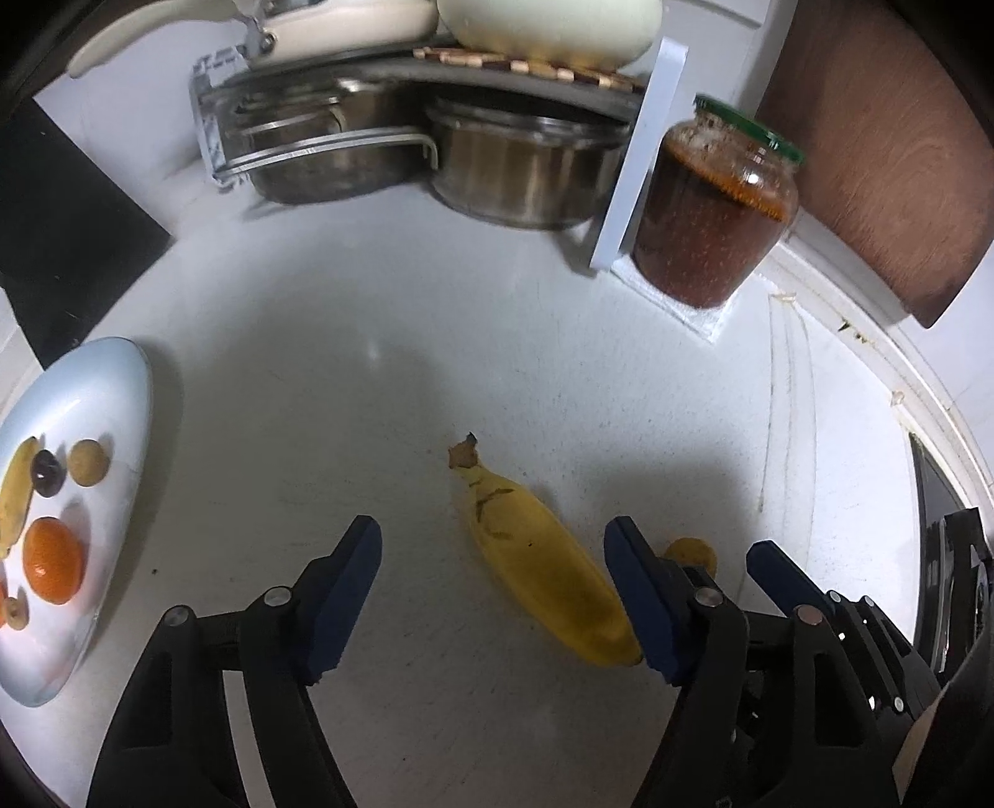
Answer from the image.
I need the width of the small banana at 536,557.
29 millimeters
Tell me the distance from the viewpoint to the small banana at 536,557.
127 millimeters
